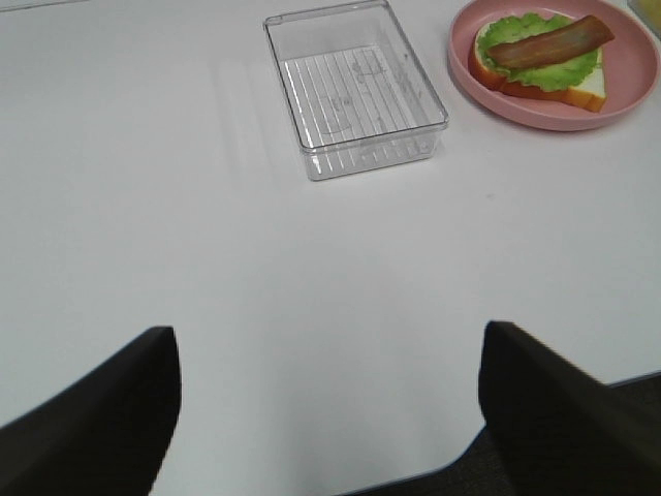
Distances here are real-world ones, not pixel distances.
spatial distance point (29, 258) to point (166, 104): 17.5 centimetres
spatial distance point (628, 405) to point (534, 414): 1.7 centimetres
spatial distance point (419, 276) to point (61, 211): 27.7 centimetres
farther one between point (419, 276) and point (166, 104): point (166, 104)
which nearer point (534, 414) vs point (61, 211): point (534, 414)
